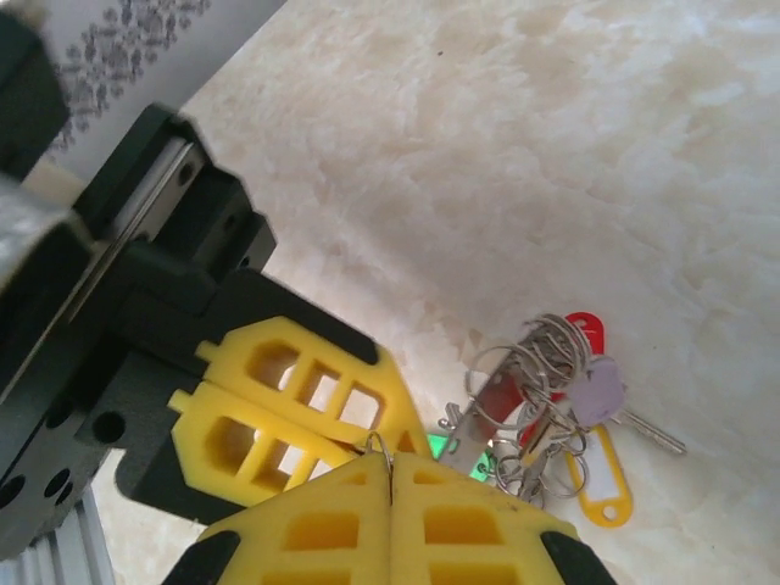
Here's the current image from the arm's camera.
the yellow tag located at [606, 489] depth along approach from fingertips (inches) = 4
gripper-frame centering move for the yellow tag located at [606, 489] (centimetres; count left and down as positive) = -10, 10
